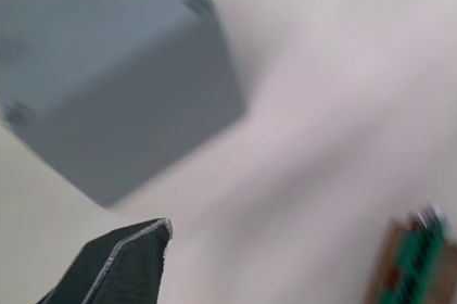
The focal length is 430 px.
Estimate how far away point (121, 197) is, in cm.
17.0
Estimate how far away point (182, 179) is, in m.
0.168
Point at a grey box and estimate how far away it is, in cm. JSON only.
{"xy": [98, 50], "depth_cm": 13.3}
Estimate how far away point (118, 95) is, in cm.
13.5
